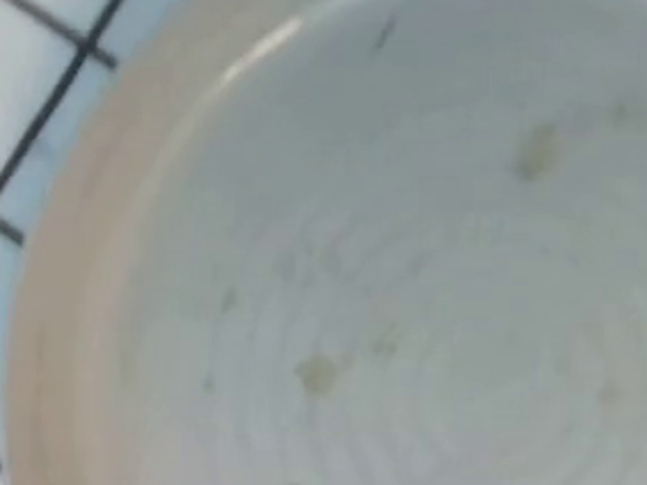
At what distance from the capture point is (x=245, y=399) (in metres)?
0.304

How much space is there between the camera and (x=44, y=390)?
0.983 feet

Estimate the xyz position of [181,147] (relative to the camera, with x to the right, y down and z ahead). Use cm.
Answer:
(-3.1, -2.1, 30.7)

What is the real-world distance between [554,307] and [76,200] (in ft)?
0.345

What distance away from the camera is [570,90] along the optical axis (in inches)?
11.83

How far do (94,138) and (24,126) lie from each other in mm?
29

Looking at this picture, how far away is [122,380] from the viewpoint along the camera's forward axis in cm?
30.5

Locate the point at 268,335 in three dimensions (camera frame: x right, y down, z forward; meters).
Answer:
(-0.012, 0.020, 0.305)

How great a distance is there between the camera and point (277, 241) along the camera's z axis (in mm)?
307

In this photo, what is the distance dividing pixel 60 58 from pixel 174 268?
57 millimetres

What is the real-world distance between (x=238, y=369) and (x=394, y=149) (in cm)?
5.9

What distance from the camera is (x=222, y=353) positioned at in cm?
30.6

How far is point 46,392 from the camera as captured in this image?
300 mm

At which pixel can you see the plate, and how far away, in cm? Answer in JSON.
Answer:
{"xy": [504, 353], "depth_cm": 29.8}

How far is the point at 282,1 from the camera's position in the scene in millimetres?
303
